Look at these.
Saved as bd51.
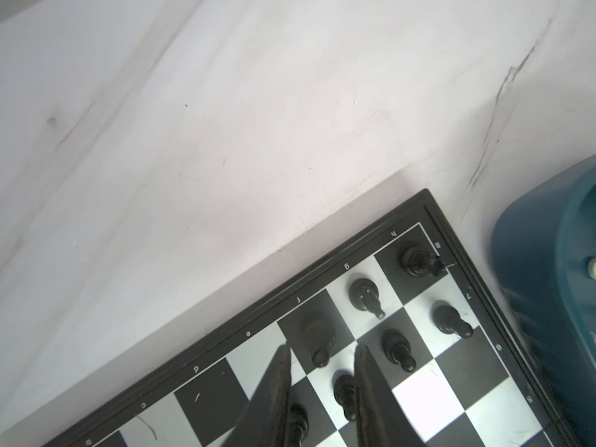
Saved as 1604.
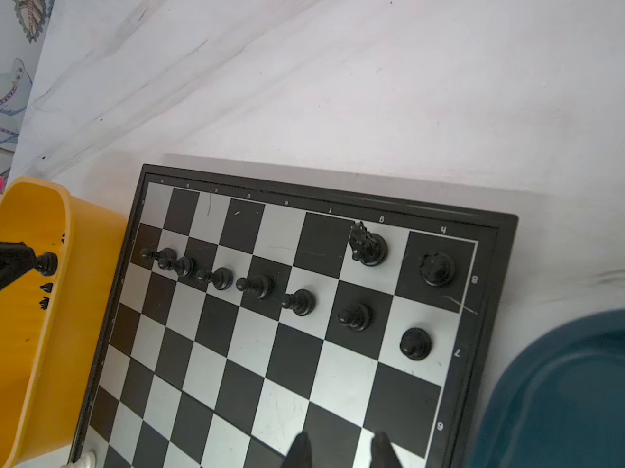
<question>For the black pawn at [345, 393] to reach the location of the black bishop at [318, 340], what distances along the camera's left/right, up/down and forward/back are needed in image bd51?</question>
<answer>Left 0.015 m, then up 0.027 m, then forward 0.003 m.</answer>
